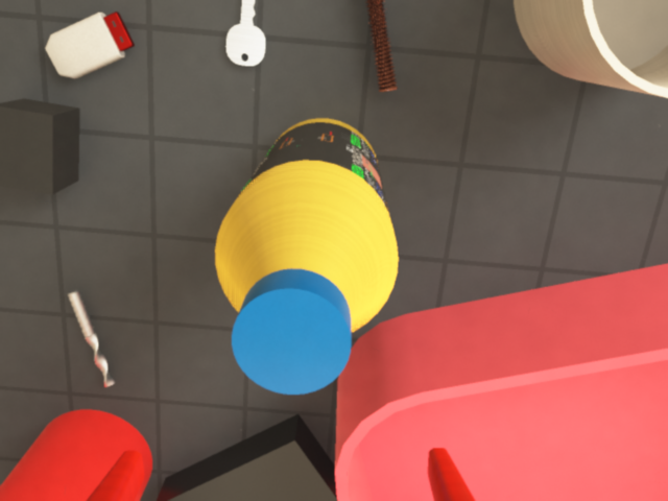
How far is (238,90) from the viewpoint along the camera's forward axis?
1.008 feet

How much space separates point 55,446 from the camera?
34.4 cm

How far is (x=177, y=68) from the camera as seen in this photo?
0.304 m

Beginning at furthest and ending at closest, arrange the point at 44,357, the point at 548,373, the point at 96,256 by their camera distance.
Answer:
the point at 44,357 → the point at 96,256 → the point at 548,373

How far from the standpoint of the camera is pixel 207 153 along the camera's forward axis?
1.047 feet

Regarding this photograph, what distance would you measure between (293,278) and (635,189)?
0.814ft

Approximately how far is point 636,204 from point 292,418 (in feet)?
0.782

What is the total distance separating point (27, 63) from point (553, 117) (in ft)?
0.902

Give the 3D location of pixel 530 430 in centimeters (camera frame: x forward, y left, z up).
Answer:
(37.2, -12.4, -11.4)

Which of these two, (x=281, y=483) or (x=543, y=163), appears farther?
(x=281, y=483)

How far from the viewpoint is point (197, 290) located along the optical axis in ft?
1.139

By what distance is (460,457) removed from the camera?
380 millimetres

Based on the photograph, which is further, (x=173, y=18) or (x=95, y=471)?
(x=95, y=471)

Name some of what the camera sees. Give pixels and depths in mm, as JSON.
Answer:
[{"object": "key", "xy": [246, 38], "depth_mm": 296}, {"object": "block", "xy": [39, 145], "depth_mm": 289}, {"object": "bolt", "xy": [381, 47], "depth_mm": 287}, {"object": "bin", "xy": [517, 426], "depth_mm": 371}, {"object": "plug", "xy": [89, 45], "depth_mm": 293}, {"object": "bottle", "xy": [308, 239], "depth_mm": 169}]

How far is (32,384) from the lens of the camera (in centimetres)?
37.2

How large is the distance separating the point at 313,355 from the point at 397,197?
19.0cm

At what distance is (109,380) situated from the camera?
36.5 centimetres

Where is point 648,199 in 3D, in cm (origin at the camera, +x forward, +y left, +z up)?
(32.2, -17.2, 2.8)
